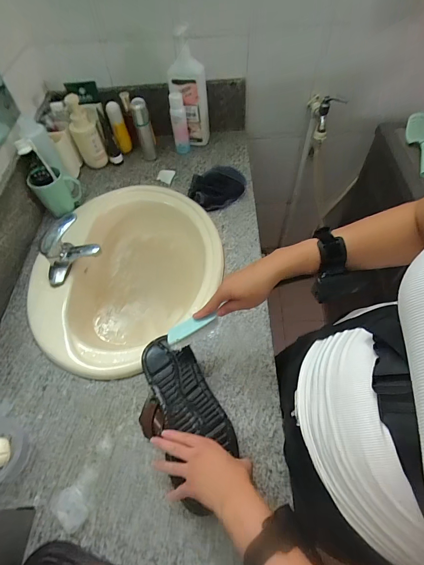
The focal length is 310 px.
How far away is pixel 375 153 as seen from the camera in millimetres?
1040

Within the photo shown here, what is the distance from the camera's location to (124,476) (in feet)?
1.698

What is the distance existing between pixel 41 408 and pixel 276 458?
0.436 m

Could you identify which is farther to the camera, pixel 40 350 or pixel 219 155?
pixel 219 155

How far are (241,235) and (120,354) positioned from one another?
0.400 meters

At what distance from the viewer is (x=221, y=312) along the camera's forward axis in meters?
0.504

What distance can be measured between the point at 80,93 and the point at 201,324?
750 millimetres

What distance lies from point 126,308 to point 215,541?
19.11 inches

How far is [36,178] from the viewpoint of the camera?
2.480ft

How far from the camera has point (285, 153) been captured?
112.7 centimetres

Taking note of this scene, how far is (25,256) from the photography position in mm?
773

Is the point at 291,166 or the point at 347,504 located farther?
the point at 291,166

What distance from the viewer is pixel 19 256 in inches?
29.34

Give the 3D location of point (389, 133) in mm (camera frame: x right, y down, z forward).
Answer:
(551, -464, 967)

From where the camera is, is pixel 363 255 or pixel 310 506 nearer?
pixel 363 255

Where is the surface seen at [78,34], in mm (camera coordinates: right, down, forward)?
(-314, -582, 730)

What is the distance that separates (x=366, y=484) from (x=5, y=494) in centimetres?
55.0

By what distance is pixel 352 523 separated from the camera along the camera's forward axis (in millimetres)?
334

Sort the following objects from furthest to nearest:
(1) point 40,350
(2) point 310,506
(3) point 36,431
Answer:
(1) point 40,350 > (3) point 36,431 > (2) point 310,506

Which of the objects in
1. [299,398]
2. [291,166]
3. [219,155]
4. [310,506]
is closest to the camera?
[299,398]

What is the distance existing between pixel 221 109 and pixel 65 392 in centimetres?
88.8

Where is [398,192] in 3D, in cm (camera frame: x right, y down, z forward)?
(71.9, -34.8, 119.8)

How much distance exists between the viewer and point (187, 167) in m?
0.916
